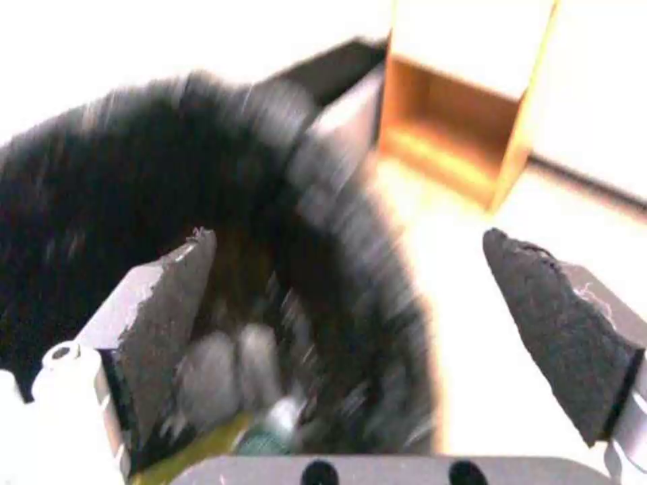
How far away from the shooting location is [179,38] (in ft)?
1.80

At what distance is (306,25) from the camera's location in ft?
2.39

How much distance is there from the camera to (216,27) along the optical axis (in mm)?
589

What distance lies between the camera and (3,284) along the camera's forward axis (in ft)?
0.59

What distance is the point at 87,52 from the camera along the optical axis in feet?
1.50

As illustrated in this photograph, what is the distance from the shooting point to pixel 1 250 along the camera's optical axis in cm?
17.4

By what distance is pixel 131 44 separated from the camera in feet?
1.63

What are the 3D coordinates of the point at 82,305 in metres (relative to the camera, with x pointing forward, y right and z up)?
(0.211, -0.156, -0.030)

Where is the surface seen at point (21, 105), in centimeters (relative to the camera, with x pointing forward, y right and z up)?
(41.3, -38.2, 13.0)

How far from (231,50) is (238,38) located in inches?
1.02

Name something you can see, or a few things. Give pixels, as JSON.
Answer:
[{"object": "small clear bottle", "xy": [270, 425]}, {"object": "bin", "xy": [100, 203]}]

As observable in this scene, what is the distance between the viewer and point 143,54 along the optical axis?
511mm
